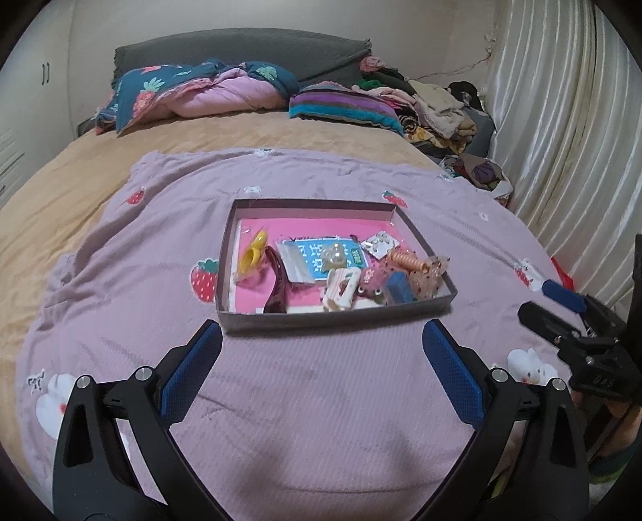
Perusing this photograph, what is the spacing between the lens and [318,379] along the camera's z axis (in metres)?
0.23

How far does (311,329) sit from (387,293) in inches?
4.06

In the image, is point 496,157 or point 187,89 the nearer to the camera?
point 187,89

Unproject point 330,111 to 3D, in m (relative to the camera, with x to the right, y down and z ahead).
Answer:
(0.049, -0.698, 1.056)

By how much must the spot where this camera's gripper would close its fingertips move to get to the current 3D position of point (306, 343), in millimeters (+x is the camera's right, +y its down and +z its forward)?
(-15, 62, 128)

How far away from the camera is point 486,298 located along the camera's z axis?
0.34 metres

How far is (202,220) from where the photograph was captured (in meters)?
0.37

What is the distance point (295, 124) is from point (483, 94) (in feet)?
5.64

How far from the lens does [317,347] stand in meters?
0.26

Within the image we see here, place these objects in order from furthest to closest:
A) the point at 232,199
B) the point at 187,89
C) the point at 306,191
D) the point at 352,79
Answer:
the point at 352,79 → the point at 187,89 → the point at 306,191 → the point at 232,199

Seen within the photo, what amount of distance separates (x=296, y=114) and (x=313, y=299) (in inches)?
41.30

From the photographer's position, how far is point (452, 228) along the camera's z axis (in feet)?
1.55

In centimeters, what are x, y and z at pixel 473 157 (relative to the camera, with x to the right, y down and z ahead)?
(112.1, -72.0, 145.8)

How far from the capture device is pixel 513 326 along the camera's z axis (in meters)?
0.30

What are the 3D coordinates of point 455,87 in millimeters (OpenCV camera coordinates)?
(1188, -1476, 1555)

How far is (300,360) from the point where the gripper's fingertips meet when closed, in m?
0.14

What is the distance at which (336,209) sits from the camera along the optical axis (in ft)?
1.44

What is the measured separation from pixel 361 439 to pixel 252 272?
22.7 centimetres

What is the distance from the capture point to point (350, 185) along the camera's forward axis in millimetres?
547

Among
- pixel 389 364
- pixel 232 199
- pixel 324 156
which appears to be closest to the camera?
pixel 389 364

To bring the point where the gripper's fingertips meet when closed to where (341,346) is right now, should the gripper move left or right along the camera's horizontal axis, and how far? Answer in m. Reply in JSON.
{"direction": "right", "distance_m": 0.024}

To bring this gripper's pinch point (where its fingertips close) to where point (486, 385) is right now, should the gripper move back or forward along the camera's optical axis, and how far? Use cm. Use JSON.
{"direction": "back", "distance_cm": 7.1}

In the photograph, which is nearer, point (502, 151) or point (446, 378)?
point (446, 378)

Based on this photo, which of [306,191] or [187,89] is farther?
[187,89]

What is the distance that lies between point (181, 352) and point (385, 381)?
0.22 meters

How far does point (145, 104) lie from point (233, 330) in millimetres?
1181

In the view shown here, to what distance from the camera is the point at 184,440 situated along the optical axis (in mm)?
152
